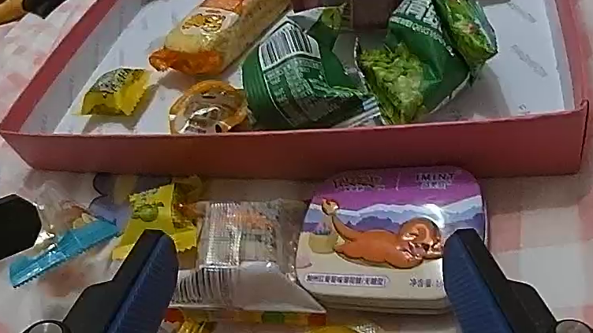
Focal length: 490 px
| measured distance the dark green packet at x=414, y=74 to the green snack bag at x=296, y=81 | 4.2 centimetres |
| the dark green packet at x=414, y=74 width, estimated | 3.4 centimetres |
